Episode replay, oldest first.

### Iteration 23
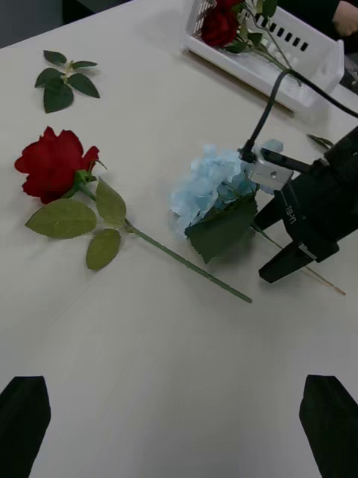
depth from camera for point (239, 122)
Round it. 59 centimeters
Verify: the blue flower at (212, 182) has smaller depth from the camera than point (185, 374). nope

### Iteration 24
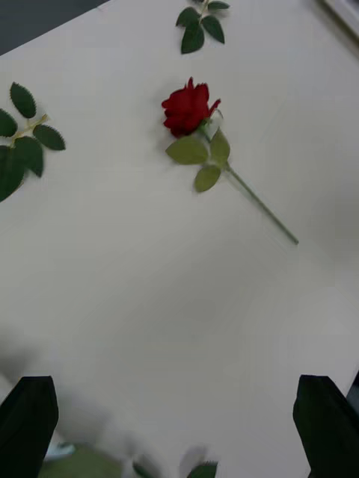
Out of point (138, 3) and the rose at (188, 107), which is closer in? the rose at (188, 107)
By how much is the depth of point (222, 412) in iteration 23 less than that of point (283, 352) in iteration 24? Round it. 16 centimeters
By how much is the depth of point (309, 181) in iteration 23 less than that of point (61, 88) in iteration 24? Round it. 12 centimeters
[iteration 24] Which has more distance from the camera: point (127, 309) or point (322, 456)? point (127, 309)
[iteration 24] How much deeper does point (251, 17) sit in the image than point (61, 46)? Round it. 15 centimeters
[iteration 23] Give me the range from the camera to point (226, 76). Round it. 68 centimeters
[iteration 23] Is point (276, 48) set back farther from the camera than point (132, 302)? yep
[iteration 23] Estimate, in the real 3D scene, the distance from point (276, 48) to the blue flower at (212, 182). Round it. 69 centimeters
